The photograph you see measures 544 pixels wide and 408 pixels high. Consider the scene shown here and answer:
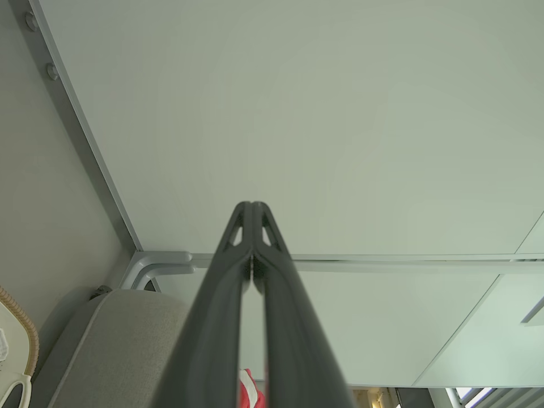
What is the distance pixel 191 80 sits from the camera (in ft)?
1.811

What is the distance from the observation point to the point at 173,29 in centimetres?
49.7

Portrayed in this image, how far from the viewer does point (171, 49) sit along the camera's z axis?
1.696ft

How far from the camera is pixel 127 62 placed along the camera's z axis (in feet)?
1.727

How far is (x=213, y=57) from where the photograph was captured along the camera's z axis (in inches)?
20.80

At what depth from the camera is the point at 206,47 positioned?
0.517 meters

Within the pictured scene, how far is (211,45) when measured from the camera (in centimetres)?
51.5

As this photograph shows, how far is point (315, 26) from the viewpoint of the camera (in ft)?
1.621

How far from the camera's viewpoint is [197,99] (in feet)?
1.889

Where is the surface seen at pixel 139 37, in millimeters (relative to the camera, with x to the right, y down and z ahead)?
(-245, -312, 501)

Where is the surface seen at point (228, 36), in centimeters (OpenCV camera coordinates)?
(-7.8, -30.3, 50.6)

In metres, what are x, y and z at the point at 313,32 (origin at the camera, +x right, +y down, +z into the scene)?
(0.071, -0.299, 0.500)
